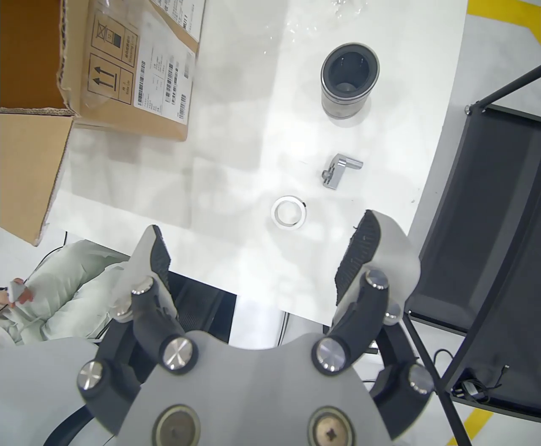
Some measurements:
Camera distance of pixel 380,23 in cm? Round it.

about 22 cm

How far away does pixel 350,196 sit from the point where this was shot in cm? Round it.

about 26 cm

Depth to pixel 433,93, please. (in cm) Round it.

about 21 cm

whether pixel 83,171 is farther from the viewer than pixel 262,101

yes

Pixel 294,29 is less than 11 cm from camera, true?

no

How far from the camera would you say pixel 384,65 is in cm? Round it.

about 22 cm

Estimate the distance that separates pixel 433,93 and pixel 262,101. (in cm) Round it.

about 21 cm

